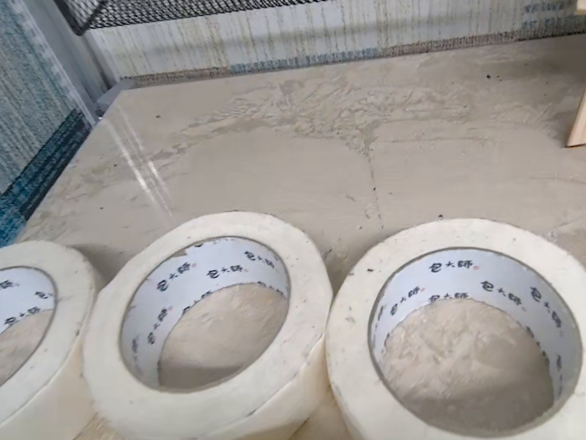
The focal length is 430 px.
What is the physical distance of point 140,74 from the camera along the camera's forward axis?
1.634 ft

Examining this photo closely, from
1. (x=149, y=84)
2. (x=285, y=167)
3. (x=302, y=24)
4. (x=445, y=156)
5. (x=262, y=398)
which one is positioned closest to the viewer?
(x=262, y=398)

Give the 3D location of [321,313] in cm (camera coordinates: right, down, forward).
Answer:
(1.3, 3.8, 18.4)

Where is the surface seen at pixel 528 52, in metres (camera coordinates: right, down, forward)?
(0.203, -0.133, 0.356)

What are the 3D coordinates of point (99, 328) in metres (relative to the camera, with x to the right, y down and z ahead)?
(-0.088, 0.048, 0.207)

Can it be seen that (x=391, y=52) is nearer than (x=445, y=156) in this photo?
No

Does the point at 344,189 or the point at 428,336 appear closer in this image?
the point at 428,336

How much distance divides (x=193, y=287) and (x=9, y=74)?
1.015ft

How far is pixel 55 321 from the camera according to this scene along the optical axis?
0.216 m

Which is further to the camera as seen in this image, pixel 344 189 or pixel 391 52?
pixel 391 52

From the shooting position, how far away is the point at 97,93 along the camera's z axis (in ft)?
1.628

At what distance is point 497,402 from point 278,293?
0.411 feet

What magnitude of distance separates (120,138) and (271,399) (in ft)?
1.028

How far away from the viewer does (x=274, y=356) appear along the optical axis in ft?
0.573

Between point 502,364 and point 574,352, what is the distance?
0.123 ft

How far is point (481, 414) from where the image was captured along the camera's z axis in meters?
0.169

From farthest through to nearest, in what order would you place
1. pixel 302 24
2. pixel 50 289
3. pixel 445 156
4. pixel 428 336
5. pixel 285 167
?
pixel 302 24
pixel 285 167
pixel 445 156
pixel 50 289
pixel 428 336

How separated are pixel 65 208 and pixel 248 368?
0.788 feet

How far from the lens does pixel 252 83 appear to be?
42.8cm

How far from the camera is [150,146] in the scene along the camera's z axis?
0.389 meters

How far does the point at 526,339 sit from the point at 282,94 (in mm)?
293

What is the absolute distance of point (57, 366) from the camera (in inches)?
7.79

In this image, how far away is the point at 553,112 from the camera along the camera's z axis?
29.5 cm
